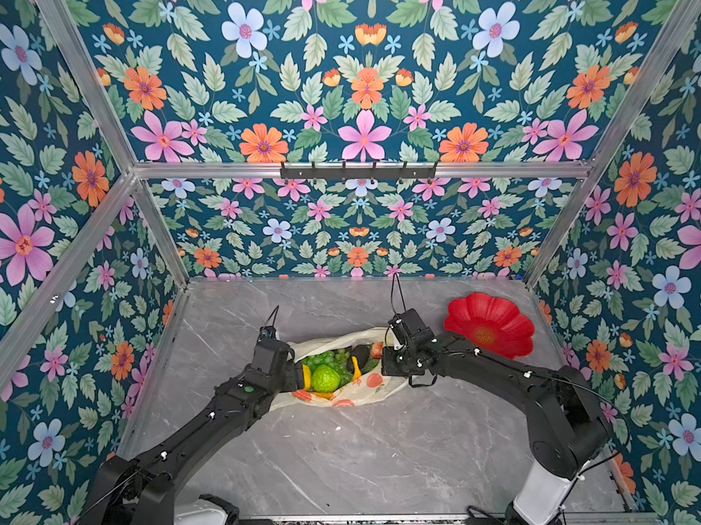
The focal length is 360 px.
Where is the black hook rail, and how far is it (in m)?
(344, 173), 0.944 m
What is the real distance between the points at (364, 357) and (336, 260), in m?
0.374
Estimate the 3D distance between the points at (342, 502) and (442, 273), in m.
0.797
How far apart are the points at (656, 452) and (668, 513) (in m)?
0.120
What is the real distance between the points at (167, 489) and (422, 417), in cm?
65.8
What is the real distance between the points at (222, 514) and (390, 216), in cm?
86.1
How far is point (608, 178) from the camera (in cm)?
92.6
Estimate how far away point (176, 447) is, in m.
0.482
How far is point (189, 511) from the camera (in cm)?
56.5
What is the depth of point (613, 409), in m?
0.916
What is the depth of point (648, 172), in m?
0.803
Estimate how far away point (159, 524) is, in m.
0.433
